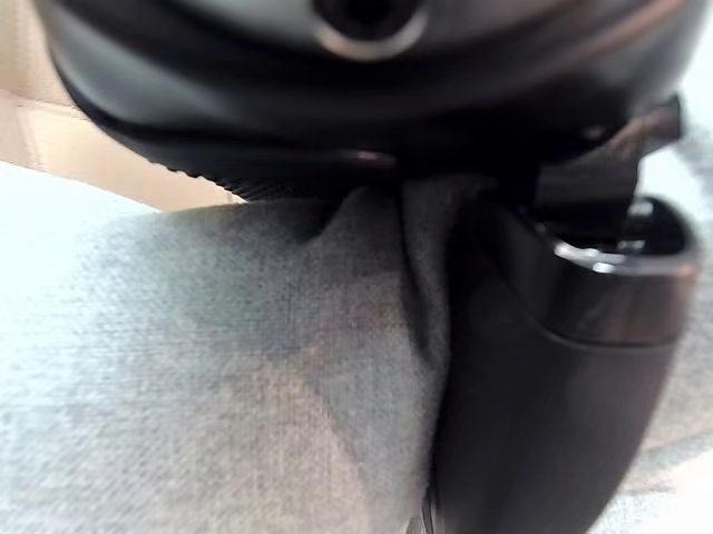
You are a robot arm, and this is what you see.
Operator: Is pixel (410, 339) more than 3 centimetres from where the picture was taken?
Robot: Yep
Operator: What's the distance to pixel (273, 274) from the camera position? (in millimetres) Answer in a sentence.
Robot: In this image, the depth of pixel (273, 274) is roughly 62 millimetres.
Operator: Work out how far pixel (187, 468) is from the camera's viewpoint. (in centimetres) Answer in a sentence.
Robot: Seen from the camera, pixel (187, 468) lies at a depth of 5.5 centimetres.
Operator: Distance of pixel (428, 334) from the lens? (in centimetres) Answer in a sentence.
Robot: Pixel (428, 334) has a depth from the camera of 6.1 centimetres.
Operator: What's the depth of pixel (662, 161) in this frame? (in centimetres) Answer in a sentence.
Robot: Pixel (662, 161) appears at a camera distance of 6.2 centimetres.
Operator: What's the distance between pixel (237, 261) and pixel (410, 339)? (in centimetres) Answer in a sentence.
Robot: The estimated distance from pixel (410, 339) to pixel (237, 261) is 3.6 centimetres.
